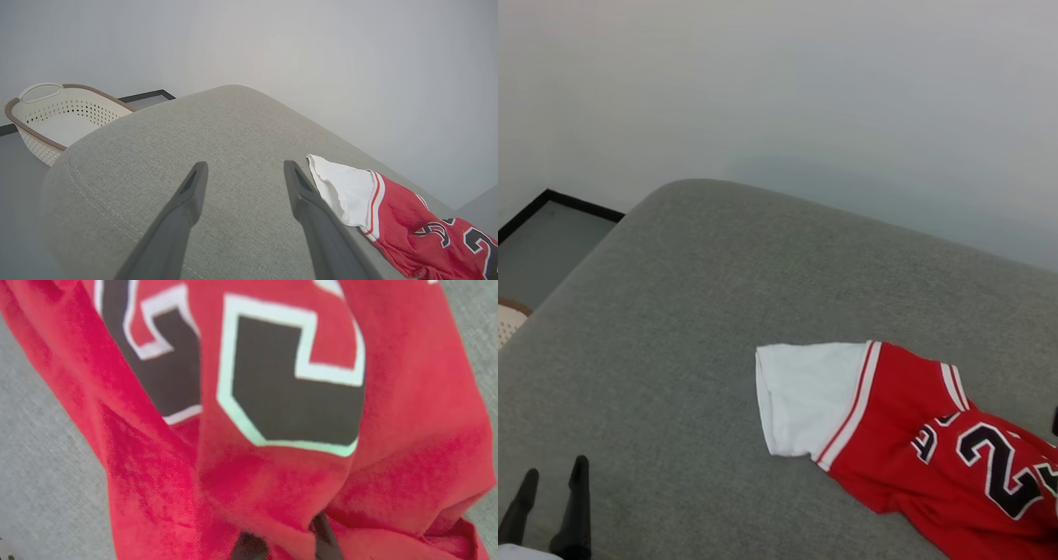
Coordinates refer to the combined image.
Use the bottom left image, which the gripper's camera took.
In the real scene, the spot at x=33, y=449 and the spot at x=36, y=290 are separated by 6.1 centimetres, point to point.
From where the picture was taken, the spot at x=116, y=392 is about 11.4 centimetres away.
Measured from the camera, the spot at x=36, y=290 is 11.7 centimetres away.
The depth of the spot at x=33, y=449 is 13.2 centimetres.
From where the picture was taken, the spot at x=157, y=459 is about 12.3 centimetres away.
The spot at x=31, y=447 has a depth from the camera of 13.2 centimetres.
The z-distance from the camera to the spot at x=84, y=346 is 11.4 centimetres.
